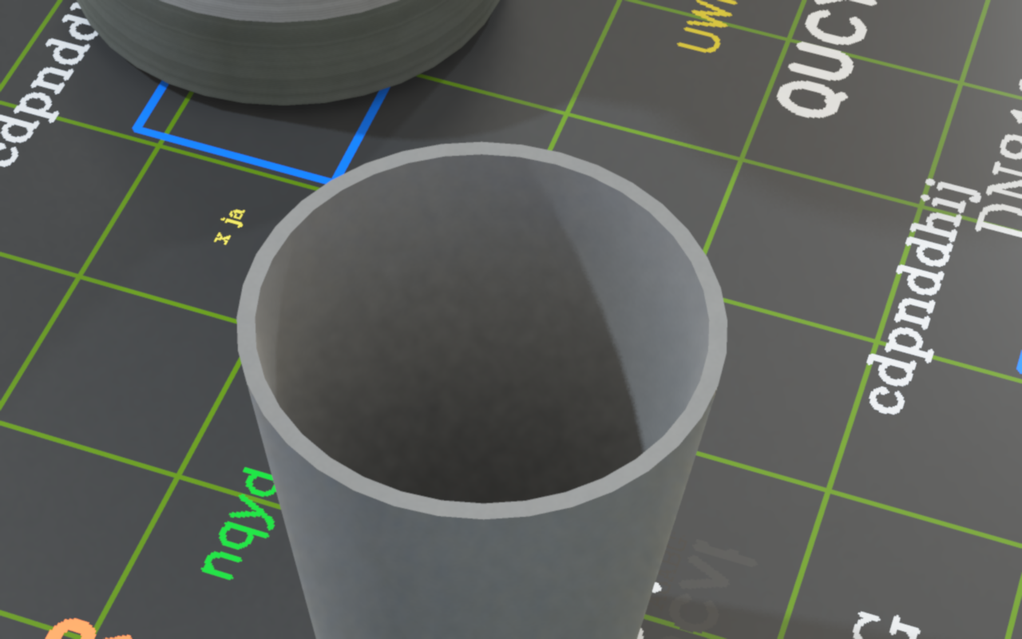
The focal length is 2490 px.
- Measure how far the spot at pixel (349, 410) and the cup @ (480, 392) are from each other. Give it in meters. Leave out the unit.
= 0.027
- Measure how far the spot at pixel (711, 101) and the spot at pixel (953, 277) are from each other. Give it in meters. Leave out the unit.
= 0.076
- Measure how far the spot at pixel (757, 481) and the spot at pixel (964, 629) are from each other. Give it in meters. Leave out the unit.
= 0.054
- Measure how far the spot at pixel (684, 576) and the spot at pixel (510, 561) are from each other. Give it in meters. Leave out the unit.
= 0.124
- When you look at this photo, can you tell me which of the two, the spot at pixel (711, 101) or the spot at pixel (684, 576), is positioned farther away from the camera that took it?
= spot at pixel (711, 101)
- Could you check which is nearer to the camera, the spot at pixel (964, 629) or the spot at pixel (510, 561)?
= spot at pixel (510, 561)
- Has the cup @ (480, 392) got more than 1 meter of space between it and the camera? Yes or no?
= no
